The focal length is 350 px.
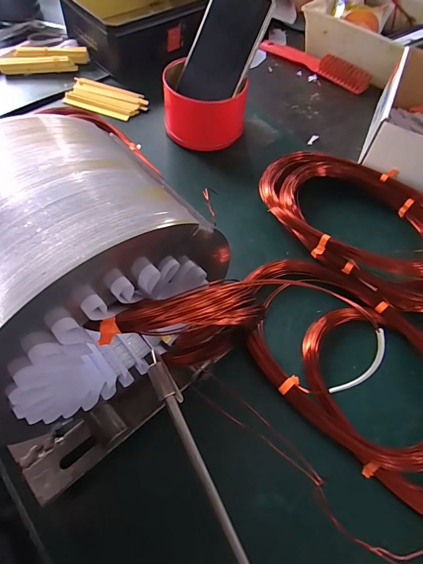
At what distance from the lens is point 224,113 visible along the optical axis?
0.411 m

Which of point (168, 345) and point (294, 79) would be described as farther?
point (294, 79)

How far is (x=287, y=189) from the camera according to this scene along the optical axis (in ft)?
1.286

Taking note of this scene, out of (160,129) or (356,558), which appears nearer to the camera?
(356,558)

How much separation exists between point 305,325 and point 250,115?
1.032ft

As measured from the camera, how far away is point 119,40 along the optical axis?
47.9cm

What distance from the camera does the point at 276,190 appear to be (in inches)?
15.58

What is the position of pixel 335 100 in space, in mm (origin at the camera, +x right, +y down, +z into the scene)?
(189, -278, 529)

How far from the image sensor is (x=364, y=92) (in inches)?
21.01

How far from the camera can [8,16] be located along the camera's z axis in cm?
55.1

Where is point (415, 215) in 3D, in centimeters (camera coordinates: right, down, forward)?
(22.7, -7.4, 38.5)

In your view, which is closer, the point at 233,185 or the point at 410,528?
the point at 410,528

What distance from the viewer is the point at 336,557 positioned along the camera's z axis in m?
0.241

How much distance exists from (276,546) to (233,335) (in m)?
0.159

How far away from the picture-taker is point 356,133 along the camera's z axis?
48.3 cm

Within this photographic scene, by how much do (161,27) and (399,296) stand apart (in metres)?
0.485

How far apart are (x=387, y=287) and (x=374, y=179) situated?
0.471 ft

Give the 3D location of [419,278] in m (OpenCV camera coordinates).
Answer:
(0.197, -0.003, 0.328)

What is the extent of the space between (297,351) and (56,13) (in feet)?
2.273

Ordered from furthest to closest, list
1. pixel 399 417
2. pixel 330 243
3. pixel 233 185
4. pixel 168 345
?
1. pixel 233 185
2. pixel 330 243
3. pixel 399 417
4. pixel 168 345

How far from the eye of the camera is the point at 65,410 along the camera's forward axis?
18.7cm

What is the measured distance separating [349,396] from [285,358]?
61 millimetres

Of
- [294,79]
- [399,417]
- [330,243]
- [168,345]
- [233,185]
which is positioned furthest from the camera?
[294,79]
